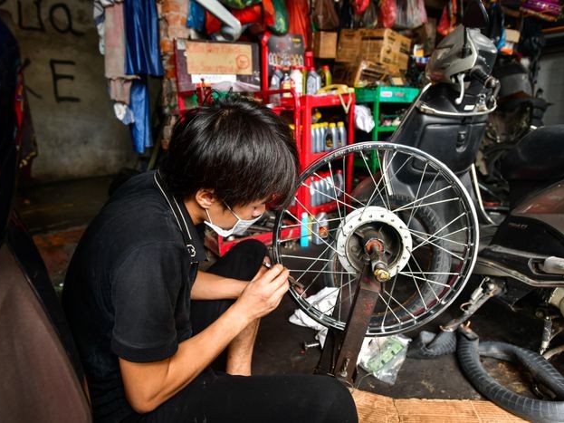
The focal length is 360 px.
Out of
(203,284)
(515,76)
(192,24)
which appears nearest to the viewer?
(203,284)

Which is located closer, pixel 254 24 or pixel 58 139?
pixel 254 24

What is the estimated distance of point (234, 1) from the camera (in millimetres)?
2971

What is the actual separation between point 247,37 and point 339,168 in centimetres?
161

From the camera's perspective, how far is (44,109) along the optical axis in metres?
5.29

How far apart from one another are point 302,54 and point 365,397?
3371 millimetres

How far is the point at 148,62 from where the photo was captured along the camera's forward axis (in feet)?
10.1

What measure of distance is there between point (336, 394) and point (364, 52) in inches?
149

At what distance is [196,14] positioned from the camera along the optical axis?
305cm

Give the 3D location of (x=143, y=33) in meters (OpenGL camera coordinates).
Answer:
(-1.18, 1.51, -3.04)

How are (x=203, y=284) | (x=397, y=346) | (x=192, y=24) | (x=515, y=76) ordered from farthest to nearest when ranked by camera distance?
(x=515, y=76) > (x=192, y=24) > (x=397, y=346) > (x=203, y=284)

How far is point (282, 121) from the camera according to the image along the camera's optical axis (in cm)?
96

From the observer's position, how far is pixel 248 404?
2.85ft

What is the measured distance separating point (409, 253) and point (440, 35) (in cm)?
478

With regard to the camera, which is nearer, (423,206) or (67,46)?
(423,206)

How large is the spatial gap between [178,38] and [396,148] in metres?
2.32

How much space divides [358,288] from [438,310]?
569 millimetres

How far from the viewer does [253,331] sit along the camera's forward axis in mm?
1411

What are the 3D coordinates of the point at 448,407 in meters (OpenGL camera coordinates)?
(0.66, -0.77, -1.44)

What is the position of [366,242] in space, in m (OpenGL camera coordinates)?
(0.31, -0.11, -1.34)

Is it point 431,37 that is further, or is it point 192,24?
point 431,37

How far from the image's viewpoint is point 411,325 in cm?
151

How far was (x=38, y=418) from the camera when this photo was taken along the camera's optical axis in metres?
0.57
